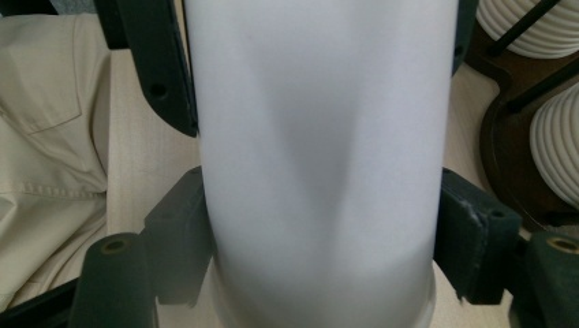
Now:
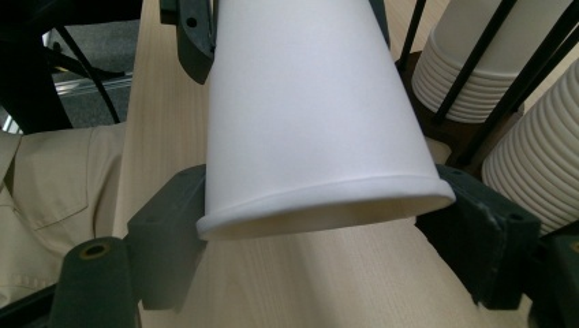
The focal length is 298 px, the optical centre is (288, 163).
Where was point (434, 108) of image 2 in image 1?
[497, 35]
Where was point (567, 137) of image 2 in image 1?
out of view
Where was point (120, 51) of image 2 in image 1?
out of view
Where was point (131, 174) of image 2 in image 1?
[123, 87]
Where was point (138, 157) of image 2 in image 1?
[130, 67]
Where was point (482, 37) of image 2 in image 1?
out of view
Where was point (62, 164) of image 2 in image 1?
[45, 62]
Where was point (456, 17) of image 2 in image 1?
out of view
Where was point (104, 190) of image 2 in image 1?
[98, 96]
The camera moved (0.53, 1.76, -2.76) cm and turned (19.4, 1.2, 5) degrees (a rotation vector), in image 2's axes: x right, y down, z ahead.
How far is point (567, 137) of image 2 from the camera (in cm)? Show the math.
Same point in image 1: out of view, so can't triangulate
Depth by eye ≈ 13.4 cm
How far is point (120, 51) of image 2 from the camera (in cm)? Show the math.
Same point in image 1: out of view, so can't triangulate
Depth by eye ≈ 134.0 cm
